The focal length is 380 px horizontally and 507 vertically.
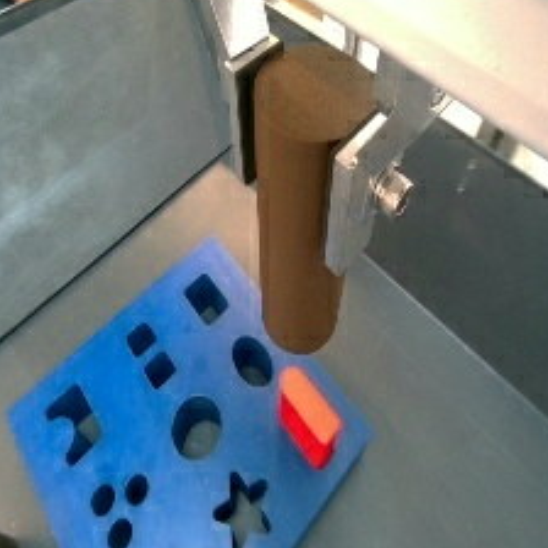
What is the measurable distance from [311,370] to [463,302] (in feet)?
0.598

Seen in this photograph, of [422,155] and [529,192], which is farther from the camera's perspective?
[422,155]

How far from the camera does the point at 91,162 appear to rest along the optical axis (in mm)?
463

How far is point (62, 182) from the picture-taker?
447mm

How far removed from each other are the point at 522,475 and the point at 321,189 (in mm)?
368

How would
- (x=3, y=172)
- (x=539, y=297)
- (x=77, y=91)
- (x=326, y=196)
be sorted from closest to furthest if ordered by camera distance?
1. (x=326, y=196)
2. (x=539, y=297)
3. (x=3, y=172)
4. (x=77, y=91)

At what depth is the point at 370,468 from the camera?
36.4 cm

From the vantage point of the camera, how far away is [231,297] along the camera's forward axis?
0.388 meters

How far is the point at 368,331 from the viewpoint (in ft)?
1.407

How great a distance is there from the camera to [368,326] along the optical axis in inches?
17.02

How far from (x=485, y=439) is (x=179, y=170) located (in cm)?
43.5

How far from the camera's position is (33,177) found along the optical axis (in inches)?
17.05

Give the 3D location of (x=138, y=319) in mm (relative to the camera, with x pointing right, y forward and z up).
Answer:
(-133, 376, -33)

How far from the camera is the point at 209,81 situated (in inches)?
21.45

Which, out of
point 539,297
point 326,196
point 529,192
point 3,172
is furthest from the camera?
point 3,172

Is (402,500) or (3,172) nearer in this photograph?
(402,500)

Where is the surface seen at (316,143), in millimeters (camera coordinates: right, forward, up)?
(12, 111, 28)

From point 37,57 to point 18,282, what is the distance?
193 millimetres

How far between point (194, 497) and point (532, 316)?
0.333 meters

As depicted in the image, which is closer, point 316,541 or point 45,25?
point 316,541

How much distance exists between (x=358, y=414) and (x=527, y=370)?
0.191 m

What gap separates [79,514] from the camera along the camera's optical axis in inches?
11.76

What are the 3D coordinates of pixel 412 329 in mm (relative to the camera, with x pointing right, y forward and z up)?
(158, 431, -47)
